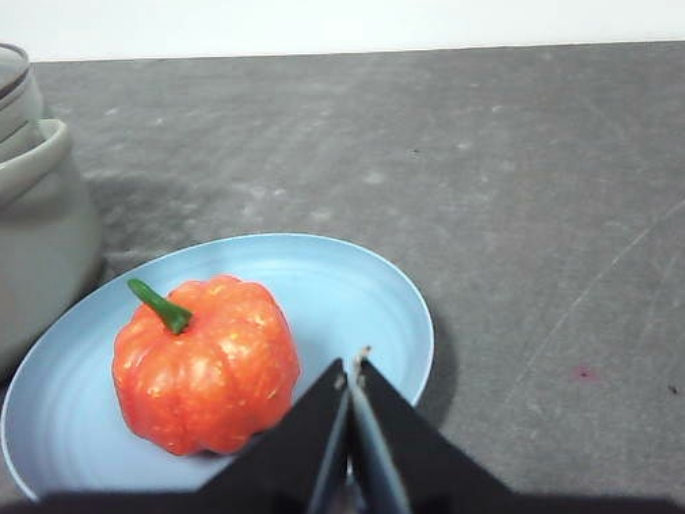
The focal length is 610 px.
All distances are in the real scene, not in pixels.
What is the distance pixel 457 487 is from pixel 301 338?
0.251 m

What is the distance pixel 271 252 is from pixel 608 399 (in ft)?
0.663

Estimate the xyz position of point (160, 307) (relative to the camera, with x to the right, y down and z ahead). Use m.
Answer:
(-0.076, 0.021, 0.256)

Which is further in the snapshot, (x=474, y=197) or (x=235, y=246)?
(x=474, y=197)

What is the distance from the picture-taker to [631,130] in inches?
19.17

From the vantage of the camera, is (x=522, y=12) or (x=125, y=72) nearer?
(x=522, y=12)

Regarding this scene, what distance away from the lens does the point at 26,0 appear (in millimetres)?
888

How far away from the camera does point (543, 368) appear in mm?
290

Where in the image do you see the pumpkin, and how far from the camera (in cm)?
(206, 361), 24.4 cm

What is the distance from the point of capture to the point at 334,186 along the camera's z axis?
1.555ft

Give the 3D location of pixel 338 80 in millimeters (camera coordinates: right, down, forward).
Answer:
(-5, -199, 689)

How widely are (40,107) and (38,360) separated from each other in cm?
13.2

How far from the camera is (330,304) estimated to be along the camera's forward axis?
346 mm

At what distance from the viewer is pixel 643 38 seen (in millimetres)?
675

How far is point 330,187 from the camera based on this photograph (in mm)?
475

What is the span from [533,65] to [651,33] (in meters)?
0.145

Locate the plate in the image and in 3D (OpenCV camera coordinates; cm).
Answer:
(354, 300), at (0.7, 2.4, 34.1)

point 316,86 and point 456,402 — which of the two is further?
point 316,86

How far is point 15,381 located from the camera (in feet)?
0.953
